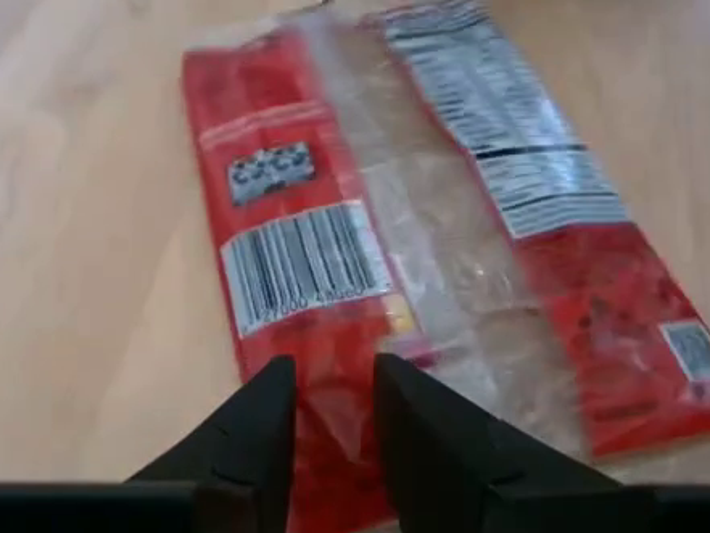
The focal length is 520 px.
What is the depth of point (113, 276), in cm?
14.4
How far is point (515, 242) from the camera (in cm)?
12.5
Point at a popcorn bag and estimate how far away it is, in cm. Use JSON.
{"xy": [429, 239], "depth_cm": 12.6}
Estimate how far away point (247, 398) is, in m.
0.08
